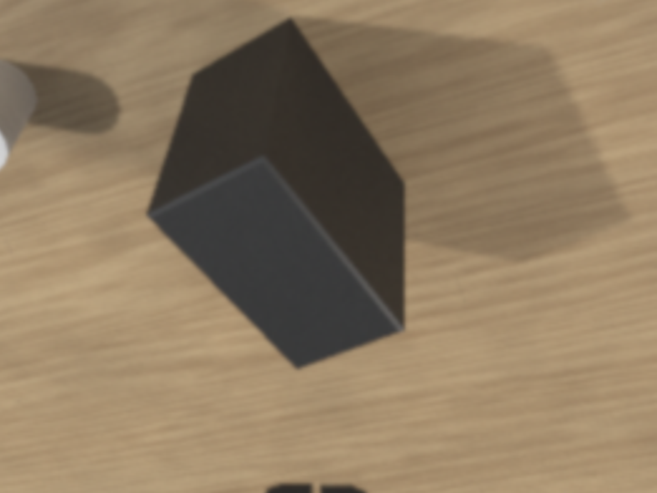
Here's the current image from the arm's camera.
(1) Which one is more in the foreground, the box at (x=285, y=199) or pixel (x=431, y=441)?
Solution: box at (x=285, y=199)
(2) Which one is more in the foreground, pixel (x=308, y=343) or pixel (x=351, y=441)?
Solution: pixel (x=308, y=343)
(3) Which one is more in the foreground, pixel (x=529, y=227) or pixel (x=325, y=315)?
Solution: pixel (x=325, y=315)
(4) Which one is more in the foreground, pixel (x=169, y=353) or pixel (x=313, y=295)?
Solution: pixel (x=313, y=295)
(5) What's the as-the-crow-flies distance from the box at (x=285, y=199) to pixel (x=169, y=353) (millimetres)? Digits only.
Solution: 155
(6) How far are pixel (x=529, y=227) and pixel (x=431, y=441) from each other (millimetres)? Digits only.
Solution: 122
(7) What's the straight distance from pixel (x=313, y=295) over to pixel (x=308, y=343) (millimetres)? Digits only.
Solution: 18
